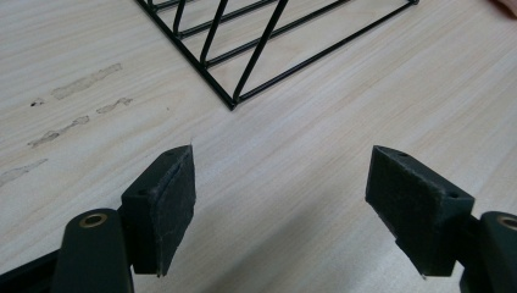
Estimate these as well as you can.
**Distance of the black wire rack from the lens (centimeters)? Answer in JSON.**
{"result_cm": 16}

